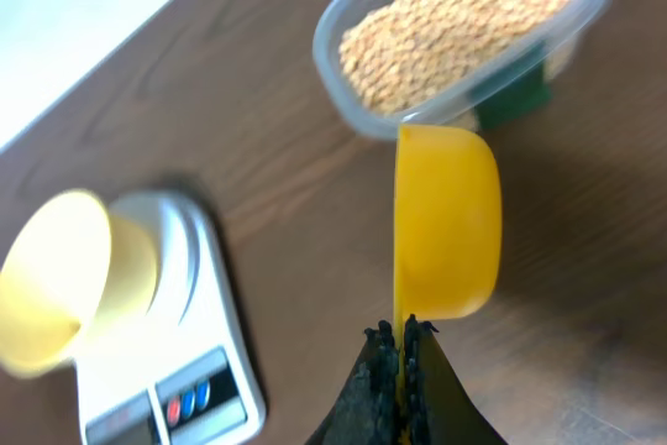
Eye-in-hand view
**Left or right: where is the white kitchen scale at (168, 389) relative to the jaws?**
Left.

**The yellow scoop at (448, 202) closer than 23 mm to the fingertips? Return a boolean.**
False

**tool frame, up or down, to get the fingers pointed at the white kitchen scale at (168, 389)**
Down.

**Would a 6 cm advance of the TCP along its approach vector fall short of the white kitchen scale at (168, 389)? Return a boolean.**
True

